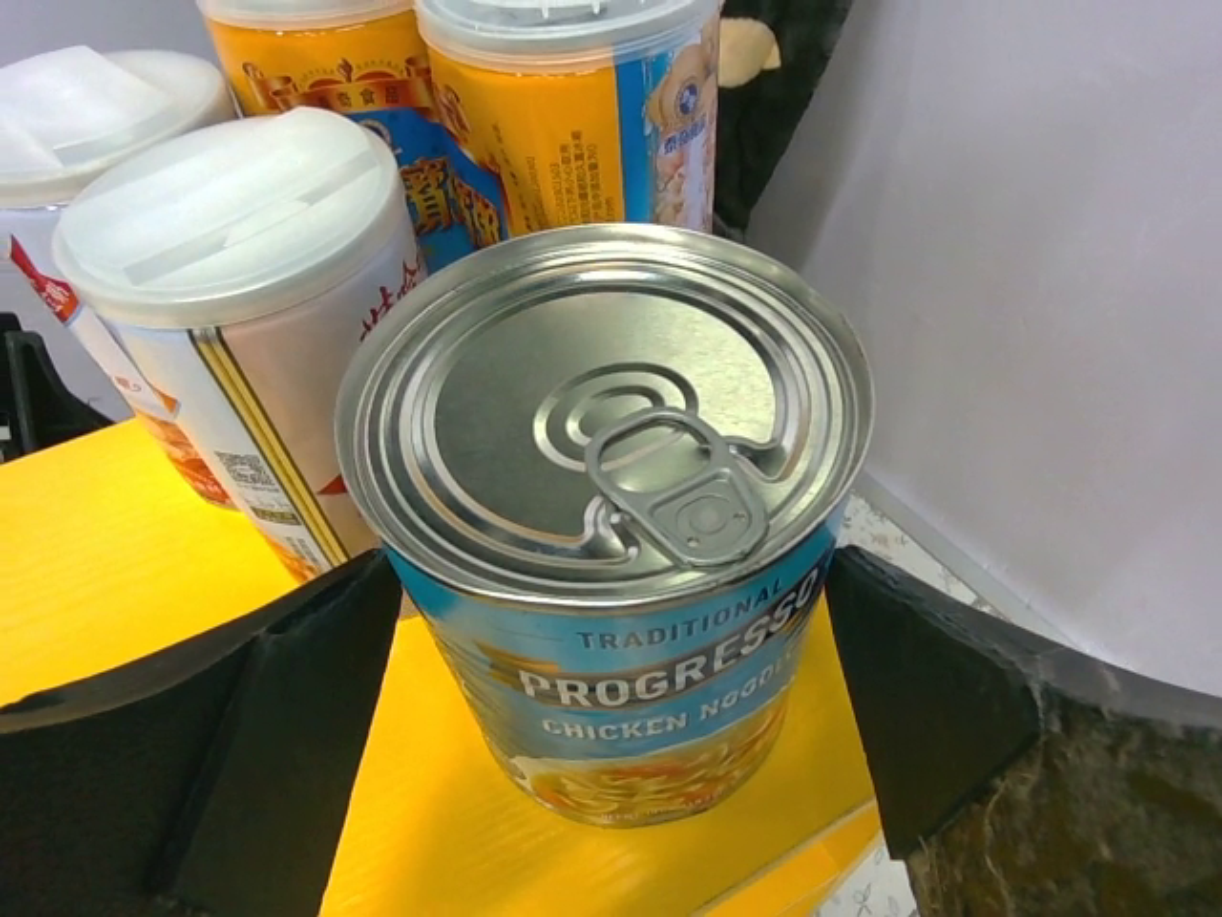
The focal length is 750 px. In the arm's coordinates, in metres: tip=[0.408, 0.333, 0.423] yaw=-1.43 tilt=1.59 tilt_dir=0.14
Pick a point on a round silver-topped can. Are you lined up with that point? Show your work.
Round silver-topped can: pixel (604, 425)
Spot straight below the gripper: (614, 560)
Offset right in the picture ~ 0.001 m
Offset up in the picture ~ -0.003 m
Picture right, in the arm's axes = (cos(yaw), sin(yaw)) = (cos(-1.43), sin(-1.43)) = (0.140, -0.990)
Picture up, in the arm's axes = (-sin(yaw), cos(yaw)) = (0.990, 0.140)
Move = offset right * picture right + offset up * picture up = 0.001 * (0.140, -0.990) + (-0.003) * (0.990, 0.140) = (-0.003, -0.001) m
Target = tip + move = (0.408, 0.333) + (-0.003, -0.001) = (0.405, 0.332) m
Length of the move = sqrt((-0.003)**2 + (-0.001)**2) = 0.003 m
Lined up (within 0.02 m)? 0.003 < 0.02, so yes
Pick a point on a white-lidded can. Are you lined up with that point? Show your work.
White-lidded can: pixel (239, 253)
Spot straight below the gripper: (614, 560)
Offset right in the picture ~ -0.066 m
Offset up in the picture ~ 0.034 m
Picture right, in the arm's axes = (cos(yaw), sin(yaw)) = (cos(-1.43), sin(-1.43)) = (0.140, -0.990)
Picture up, in the arm's axes = (-sin(yaw), cos(yaw)) = (0.990, 0.140)
Move = offset right * picture right + offset up * picture up = -0.066 * (0.140, -0.990) + 0.034 * (0.990, 0.140) = (0.024, 0.070) m
Target = tip + move = (0.408, 0.333) + (0.024, 0.070) = (0.432, 0.403) m
Length of the move = sqrt(0.024**2 + 0.070**2) = 0.074 m
Lined up (within 0.02 m)? 0.074 >= 0.02, so no
